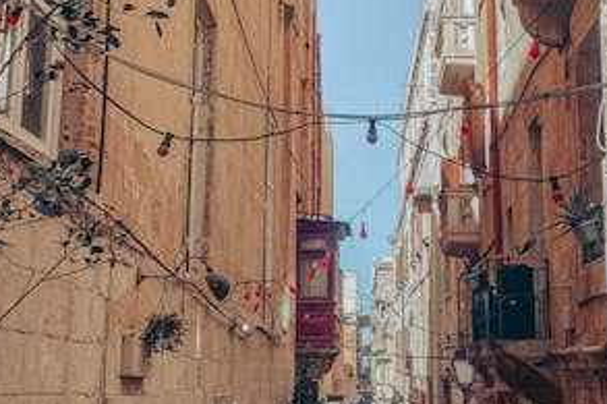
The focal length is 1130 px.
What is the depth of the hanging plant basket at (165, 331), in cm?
700.8
